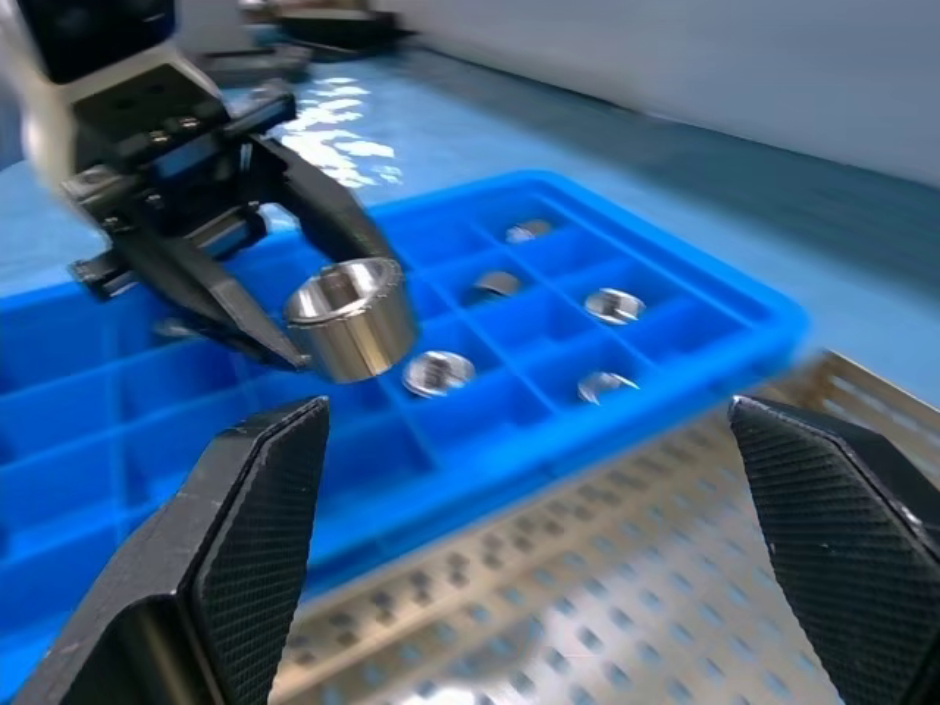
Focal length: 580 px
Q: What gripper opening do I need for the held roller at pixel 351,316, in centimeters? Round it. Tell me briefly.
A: Width-wise, the held roller at pixel 351,316 comes in at 3 cm.
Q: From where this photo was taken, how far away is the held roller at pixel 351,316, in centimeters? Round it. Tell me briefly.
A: Looking through the camera, the held roller at pixel 351,316 is about 15 cm away.
